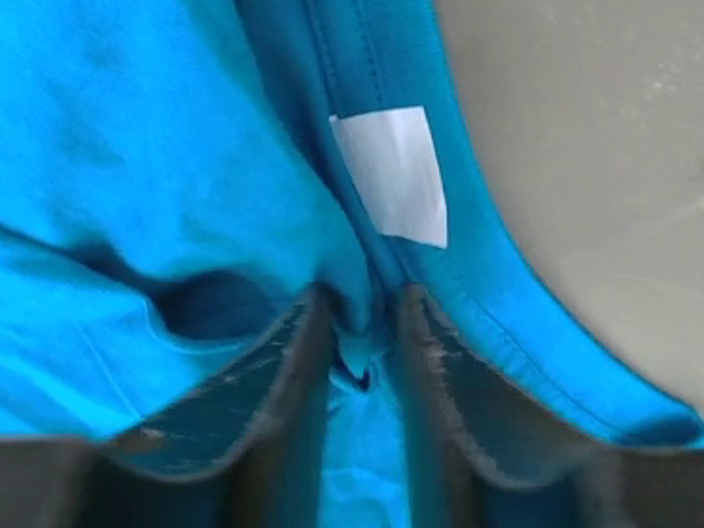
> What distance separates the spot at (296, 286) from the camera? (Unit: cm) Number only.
14.3
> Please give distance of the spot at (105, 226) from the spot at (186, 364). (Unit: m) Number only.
0.033
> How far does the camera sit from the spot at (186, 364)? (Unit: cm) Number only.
15.2
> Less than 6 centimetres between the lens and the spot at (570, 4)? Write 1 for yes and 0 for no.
0
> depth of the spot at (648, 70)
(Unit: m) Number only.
0.128
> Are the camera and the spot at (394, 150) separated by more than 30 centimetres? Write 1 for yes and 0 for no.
0
